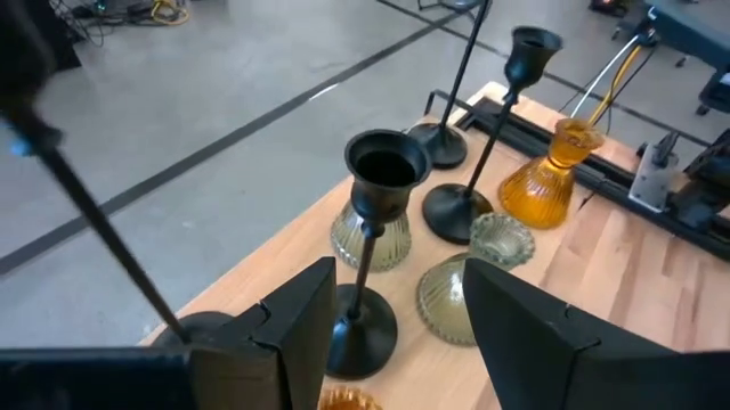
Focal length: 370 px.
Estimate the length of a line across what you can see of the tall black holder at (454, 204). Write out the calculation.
True size ≈ 17.3 cm
Edges: (441, 237), (549, 31)
Size in the image = √((549 - 441)² + (237 - 31)²) = 233 px
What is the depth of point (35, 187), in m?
1.449
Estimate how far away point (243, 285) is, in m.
0.273
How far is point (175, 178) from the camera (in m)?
1.563
